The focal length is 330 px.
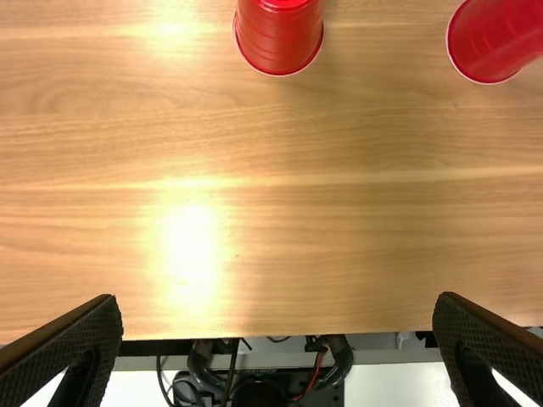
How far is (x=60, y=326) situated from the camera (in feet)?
0.22

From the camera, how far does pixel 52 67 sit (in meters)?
0.35

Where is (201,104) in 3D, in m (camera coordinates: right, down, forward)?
(-0.078, -0.104, 0.355)

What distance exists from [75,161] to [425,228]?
1.296ft

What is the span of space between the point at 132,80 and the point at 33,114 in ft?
0.37

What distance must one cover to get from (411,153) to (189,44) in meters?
0.27

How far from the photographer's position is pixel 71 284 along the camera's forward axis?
1.217 ft

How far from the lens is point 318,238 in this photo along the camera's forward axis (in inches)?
14.67

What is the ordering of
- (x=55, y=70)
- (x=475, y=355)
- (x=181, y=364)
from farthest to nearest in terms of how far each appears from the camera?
(x=181, y=364), (x=55, y=70), (x=475, y=355)

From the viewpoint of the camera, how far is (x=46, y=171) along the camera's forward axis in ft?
1.18

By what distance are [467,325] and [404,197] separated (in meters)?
0.32

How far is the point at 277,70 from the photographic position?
0.34m

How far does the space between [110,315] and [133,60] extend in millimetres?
343

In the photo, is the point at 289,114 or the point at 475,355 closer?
the point at 475,355

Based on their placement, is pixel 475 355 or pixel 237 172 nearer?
pixel 475 355

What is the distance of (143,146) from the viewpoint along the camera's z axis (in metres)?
0.36

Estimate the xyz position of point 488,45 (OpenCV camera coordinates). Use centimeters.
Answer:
(20.4, -14.9, 31.2)

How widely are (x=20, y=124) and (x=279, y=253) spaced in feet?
1.02

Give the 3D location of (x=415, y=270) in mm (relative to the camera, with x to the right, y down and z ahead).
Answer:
(161, 78, 379)

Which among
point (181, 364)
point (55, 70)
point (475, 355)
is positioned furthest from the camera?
point (181, 364)

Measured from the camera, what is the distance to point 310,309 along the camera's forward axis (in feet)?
1.25

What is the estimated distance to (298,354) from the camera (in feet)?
1.33

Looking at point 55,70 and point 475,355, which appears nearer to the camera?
point 475,355
